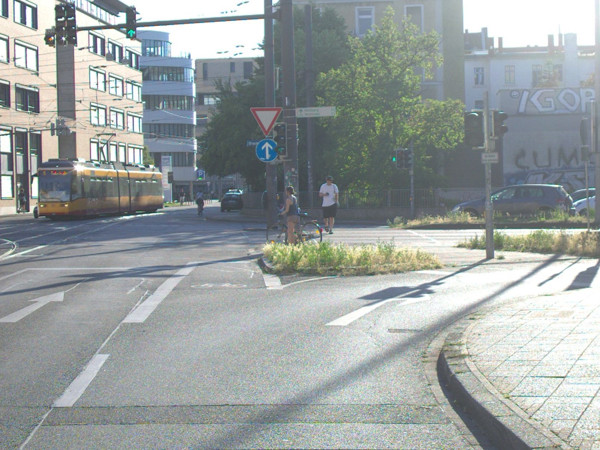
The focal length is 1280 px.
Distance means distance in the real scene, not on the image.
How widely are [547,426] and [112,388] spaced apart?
383 centimetres

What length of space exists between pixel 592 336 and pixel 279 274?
37.0 ft

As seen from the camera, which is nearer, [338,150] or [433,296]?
[433,296]

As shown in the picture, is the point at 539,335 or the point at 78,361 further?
the point at 539,335

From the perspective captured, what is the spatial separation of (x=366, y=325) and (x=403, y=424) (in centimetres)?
613

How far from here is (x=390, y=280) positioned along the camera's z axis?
2162cm

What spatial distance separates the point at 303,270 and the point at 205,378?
12752 millimetres

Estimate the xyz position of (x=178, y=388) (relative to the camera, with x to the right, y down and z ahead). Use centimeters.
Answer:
(-96, 128, 1014)

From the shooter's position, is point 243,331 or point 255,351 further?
point 243,331

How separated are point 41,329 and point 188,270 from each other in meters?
10.6

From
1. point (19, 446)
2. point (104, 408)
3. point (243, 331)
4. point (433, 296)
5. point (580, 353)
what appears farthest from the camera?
point (433, 296)

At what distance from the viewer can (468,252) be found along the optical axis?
95.1ft

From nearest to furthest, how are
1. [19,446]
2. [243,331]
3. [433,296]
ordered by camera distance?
[19,446] < [243,331] < [433,296]

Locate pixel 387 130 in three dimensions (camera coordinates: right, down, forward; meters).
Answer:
(4.14, -4.47, 61.01)

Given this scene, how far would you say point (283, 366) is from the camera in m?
11.4

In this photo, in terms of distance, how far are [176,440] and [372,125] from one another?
53.8 metres

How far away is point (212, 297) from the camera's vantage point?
720 inches

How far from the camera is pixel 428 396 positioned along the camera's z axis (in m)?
9.91

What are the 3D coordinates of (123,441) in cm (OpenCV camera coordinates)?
(-109, 134, 799)

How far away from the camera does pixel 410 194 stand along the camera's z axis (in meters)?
59.4

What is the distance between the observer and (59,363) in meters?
11.5

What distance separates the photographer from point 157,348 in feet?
41.4

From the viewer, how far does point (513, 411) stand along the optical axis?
8.44m
